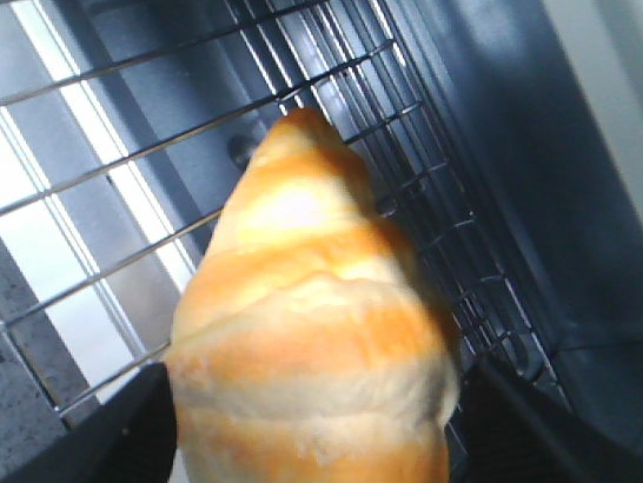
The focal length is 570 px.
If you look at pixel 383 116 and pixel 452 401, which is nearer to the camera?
pixel 452 401

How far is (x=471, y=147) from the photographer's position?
0.290 meters

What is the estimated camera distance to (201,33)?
219mm

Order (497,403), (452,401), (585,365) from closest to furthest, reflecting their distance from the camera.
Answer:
(497,403)
(452,401)
(585,365)

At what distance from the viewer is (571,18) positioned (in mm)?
88

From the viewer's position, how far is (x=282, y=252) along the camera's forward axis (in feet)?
0.420

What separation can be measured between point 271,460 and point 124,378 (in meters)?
0.070

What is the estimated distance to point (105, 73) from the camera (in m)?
0.186

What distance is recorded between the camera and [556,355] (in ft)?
0.966

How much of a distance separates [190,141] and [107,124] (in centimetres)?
2.9

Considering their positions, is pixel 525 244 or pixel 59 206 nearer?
pixel 59 206

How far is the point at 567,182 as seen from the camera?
0.266 m

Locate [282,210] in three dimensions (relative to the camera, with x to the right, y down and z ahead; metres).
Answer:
(-0.009, -0.007, 0.136)

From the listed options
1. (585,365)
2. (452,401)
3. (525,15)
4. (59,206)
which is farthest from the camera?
(585,365)

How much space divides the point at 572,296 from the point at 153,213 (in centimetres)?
20.8

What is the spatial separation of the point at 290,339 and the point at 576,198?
20.0 cm

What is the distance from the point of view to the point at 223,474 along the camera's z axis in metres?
0.116

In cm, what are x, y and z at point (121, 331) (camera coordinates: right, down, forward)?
(-6.0, 2.7, 17.4)

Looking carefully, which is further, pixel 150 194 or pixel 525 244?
pixel 525 244

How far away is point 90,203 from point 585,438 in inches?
5.96

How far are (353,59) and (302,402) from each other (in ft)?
0.601

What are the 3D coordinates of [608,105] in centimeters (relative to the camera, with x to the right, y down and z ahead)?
(4.6, -2.2, 9.4)

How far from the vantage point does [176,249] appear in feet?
0.623
